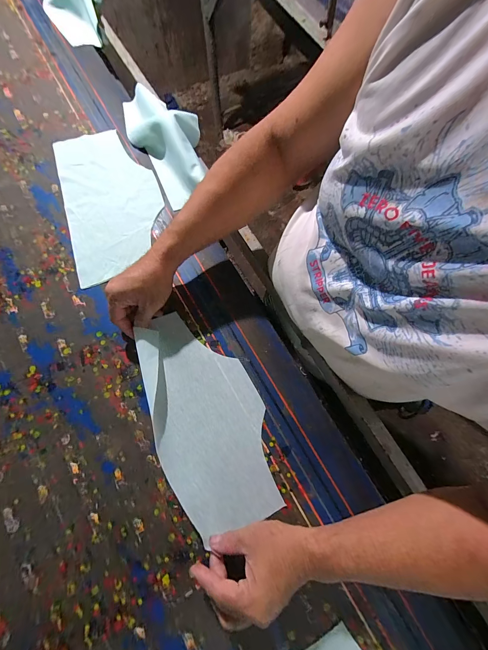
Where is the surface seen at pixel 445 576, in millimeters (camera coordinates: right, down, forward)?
(210, 263, 280)

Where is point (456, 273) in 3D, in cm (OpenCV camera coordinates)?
(15.9, -3.9, 20.1)

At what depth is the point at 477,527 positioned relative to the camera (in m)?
0.29

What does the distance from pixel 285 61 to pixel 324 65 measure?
7.309 feet

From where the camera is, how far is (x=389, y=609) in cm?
37.2

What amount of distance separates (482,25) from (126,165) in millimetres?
566

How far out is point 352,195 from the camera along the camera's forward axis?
25.6 centimetres

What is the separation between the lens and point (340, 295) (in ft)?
1.03

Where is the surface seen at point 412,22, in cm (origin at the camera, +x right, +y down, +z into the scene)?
(11.7, -21.0, 18.7)

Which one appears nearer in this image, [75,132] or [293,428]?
[293,428]

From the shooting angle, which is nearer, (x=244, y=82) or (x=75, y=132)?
(x=75, y=132)

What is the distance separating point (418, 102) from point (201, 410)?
425mm

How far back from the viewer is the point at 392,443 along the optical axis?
0.43 m

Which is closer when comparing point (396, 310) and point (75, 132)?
point (396, 310)

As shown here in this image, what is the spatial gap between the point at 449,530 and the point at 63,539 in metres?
0.49

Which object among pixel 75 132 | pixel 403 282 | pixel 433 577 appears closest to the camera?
pixel 403 282

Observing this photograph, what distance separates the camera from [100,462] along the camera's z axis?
1.315 ft

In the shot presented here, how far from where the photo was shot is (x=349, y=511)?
37.8 cm

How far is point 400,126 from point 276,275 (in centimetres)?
23.1

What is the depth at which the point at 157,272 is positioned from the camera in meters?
0.40

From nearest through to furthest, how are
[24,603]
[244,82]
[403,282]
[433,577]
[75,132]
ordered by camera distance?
[403,282] < [433,577] < [24,603] < [75,132] < [244,82]

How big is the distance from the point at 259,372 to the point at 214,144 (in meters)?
1.80

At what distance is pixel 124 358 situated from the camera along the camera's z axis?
0.45m
